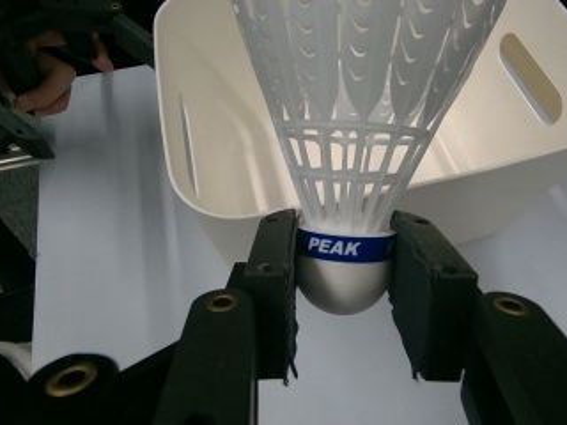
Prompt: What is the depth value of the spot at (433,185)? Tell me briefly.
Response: Looks like 0.186 m.

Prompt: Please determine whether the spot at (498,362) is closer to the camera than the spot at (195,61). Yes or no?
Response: Yes.

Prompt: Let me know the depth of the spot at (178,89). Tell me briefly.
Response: Roughly 0.265 m.

